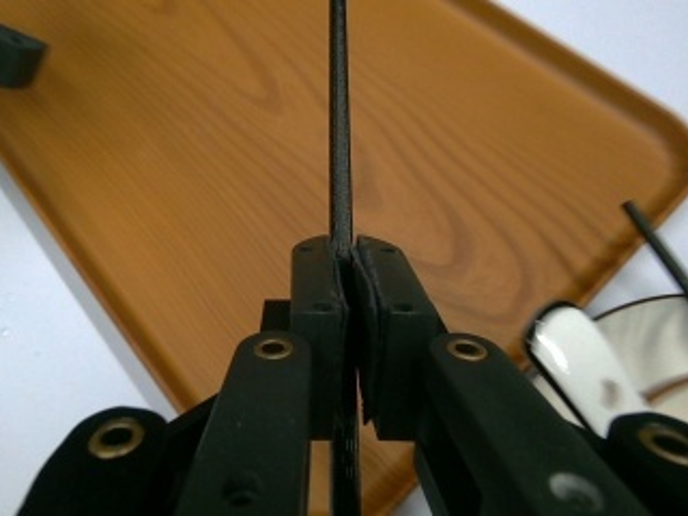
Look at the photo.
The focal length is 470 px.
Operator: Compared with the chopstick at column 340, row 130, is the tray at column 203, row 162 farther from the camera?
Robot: Yes.
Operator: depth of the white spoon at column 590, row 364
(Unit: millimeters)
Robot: Around 99 mm.
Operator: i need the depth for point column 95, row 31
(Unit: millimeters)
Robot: Around 256 mm.
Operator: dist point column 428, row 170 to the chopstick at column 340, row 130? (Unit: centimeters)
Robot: Around 11.9 cm.
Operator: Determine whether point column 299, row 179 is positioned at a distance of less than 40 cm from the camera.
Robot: Yes.
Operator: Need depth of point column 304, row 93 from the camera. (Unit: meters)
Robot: Around 0.246 m.
